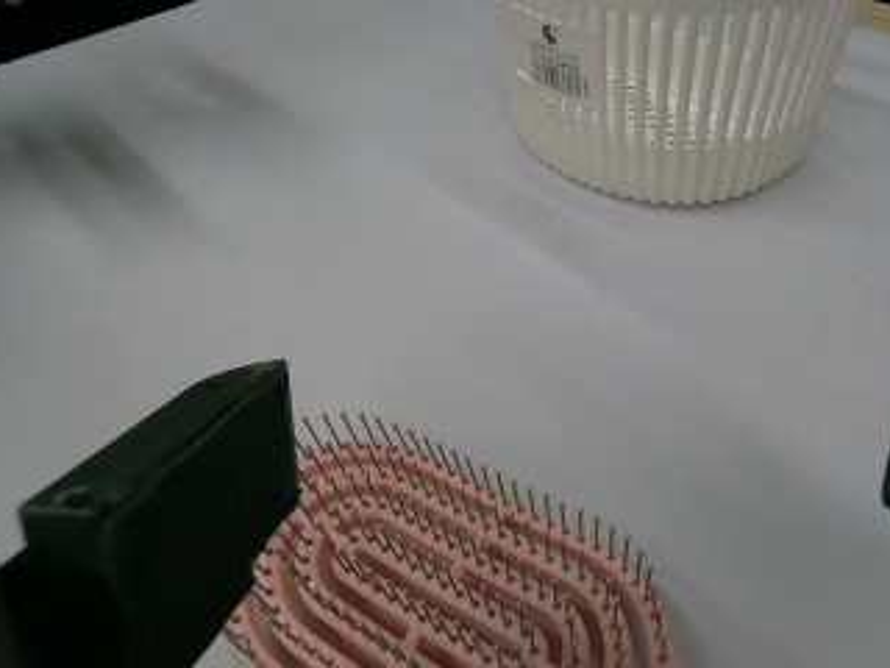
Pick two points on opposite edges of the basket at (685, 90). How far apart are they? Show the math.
True size: about 13.3 cm
Edges: (510, 102), (821, 102)
Size in the image = 821 - 510 = 311 px
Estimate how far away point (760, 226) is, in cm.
25.2
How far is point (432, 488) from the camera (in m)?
0.175
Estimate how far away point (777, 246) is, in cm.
24.3
